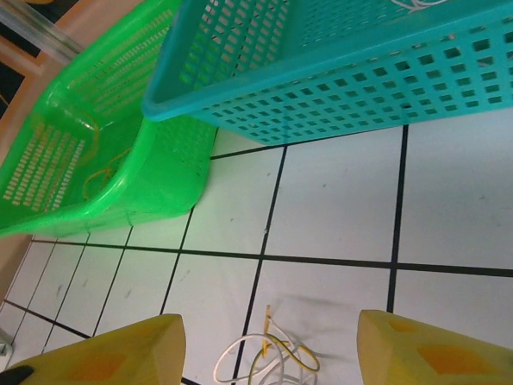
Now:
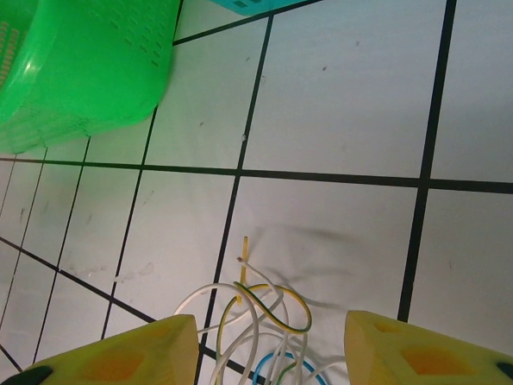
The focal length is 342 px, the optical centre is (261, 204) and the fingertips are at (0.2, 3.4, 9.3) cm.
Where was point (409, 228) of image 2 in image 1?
[386, 297]
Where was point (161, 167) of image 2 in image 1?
[197, 252]
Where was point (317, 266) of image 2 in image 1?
[322, 327]
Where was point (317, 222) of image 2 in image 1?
[322, 294]
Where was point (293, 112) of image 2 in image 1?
[303, 214]
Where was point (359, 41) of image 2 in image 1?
[347, 168]
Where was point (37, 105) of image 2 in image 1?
[117, 206]
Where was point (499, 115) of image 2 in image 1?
[438, 221]
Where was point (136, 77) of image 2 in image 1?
[184, 184]
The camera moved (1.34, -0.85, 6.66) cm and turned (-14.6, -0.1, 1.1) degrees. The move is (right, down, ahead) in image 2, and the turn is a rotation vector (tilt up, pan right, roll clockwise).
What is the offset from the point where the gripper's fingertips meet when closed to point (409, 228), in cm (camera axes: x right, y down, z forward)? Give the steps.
Match in image 1: (386, 297)
Lens distortion: small
Corrected for the turn = (386, 297) rotated by (14.6, 0.1, -1.1) degrees = (383, 205)
Disparity in x = 383 - 409 = -26 px
Pixels from centre = 383 - 261 = 122 px
Depth = (focal length × move right - pixels from centre × move ahead) / disparity = (342 × 1.34 - 122 × 6.66) / (-26) = (458.28 - 812.52) / (-26) = -354.24 / (-26) = 13.6 cm
Right of the camera = (x - centre x) × depth / focal length = (409 - 261) × 13.6 / 342 = 5.9 cm
Down from the camera = (y - centre y) × depth / focal length = (228 - 204) × 13.6 / 342 = 1.0 cm
From the fingertips = (right, down, depth) - fingertips = (5.9, 1.0, 13.6) - (0.2, 3.4, 9.3) = (5.7, -2.4, 4.3) cm
Is that point where the fingertips would close? no
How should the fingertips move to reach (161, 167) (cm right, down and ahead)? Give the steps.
Match in image 1: (197, 252)
Lens distortion: small
Corrected for the turn = (197, 252) rotated by (14.6, 0.1, -1.1) degrees = (198, 166)
Disparity in x = 198 - 161 = 37 px
Pixels from centre = 198 - 261 = -63 px
Depth = (focal length × move right - pixels from centre × move ahead) / disparity = (342 × 1.34 - (-63) × 6.66) / 37 = (458.28 - (-419.58)) / 37 = 877.86 / 37 = 23.7 cm
Right of the camera = (x - centre x) × depth / focal length = (161 - 261) × 23.7 / 342 = -6.9 cm
Down from the camera = (y - centre y) × depth / focal length = (167 - 204) × 23.7 / 342 = -2.6 cm
From the fingertips = (right, down, depth) - fingertips = (-6.9, -2.6, 23.7) - (0.2, 3.4, 9.3) = (-7.1, -6.0, 14.4) cm
Is that point where the fingertips would close? no
